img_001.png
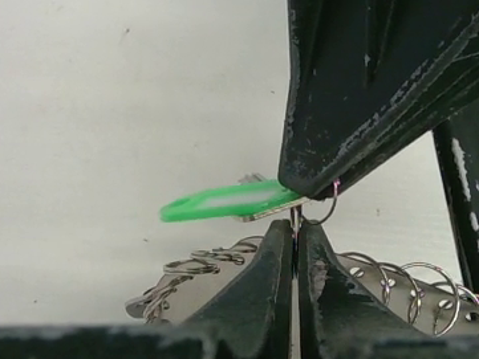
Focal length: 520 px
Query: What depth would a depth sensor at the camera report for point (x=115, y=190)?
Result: 293 mm
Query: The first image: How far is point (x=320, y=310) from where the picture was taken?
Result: 83 mm
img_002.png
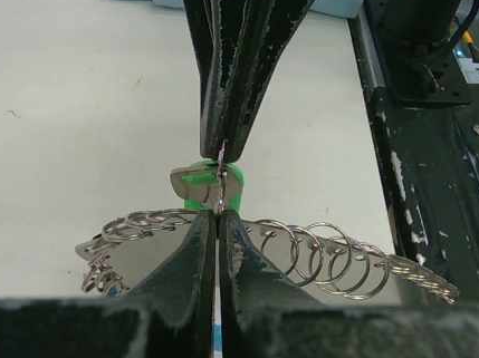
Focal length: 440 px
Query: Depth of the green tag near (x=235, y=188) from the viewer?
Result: 148 mm
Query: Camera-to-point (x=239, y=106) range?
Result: 131 mm
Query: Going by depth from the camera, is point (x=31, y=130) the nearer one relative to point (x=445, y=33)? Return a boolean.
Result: true
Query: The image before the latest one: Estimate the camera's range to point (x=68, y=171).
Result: 297 mm
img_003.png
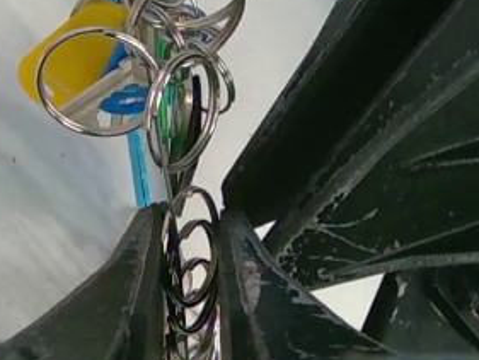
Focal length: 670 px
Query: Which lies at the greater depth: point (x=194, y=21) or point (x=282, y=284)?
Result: point (x=194, y=21)
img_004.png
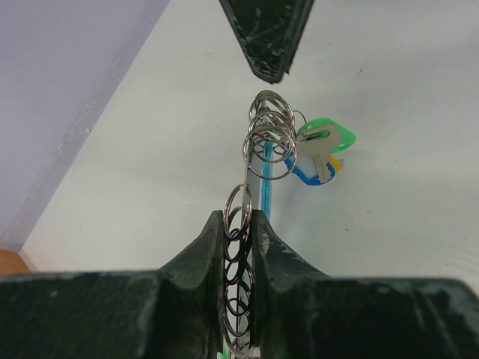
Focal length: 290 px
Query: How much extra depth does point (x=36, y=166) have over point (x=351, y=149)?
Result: 276 mm
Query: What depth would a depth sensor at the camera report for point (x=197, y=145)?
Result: 366 mm
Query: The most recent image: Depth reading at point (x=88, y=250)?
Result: 392 mm
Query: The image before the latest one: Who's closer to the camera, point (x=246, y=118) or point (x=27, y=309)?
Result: point (x=27, y=309)
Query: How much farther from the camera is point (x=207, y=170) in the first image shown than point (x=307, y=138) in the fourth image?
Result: 131 mm
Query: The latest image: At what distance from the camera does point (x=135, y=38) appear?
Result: 626 mm
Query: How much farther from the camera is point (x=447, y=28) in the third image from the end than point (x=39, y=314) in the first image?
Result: 153 mm
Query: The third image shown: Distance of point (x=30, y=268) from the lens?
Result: 235 mm
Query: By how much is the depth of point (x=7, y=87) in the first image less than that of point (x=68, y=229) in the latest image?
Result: 120 mm
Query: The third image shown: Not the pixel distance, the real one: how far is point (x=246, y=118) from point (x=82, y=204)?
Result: 111 mm
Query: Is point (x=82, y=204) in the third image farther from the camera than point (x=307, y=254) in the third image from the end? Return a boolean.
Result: true
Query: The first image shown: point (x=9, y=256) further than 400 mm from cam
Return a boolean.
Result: false
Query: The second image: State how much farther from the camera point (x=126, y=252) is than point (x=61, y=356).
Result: 139 mm
